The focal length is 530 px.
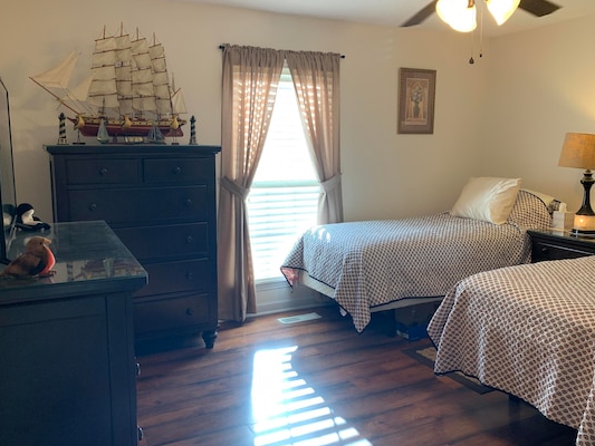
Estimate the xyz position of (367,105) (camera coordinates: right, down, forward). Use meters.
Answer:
(0.61, -1.02, 4.55)

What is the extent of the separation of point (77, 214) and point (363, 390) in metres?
1.95

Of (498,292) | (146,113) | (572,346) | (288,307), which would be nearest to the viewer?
(572,346)

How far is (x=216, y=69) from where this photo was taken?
3962mm

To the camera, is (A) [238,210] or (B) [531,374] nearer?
(B) [531,374]

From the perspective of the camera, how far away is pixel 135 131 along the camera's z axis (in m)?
3.47

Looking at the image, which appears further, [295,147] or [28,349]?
[295,147]

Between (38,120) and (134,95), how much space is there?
25.7 inches

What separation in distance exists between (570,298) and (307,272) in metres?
2.10

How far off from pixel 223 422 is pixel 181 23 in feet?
8.94

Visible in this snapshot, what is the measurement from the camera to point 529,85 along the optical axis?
461cm

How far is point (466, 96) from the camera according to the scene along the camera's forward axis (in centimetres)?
499

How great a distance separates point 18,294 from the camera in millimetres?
1259

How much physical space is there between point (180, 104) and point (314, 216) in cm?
147

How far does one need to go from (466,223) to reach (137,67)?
2.70 m

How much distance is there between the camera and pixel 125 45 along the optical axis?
133 inches

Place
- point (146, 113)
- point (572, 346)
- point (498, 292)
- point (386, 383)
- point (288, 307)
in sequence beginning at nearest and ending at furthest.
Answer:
point (572, 346) < point (498, 292) < point (386, 383) < point (146, 113) < point (288, 307)

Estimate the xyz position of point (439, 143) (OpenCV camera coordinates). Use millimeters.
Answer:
(1339, -754, 4928)

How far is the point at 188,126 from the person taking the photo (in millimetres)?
3941

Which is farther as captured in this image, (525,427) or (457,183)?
(457,183)

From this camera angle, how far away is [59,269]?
1.44 metres

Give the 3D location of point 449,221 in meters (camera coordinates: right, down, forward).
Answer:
(1.26, -0.01, 4.33)

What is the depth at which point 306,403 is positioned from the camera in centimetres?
286
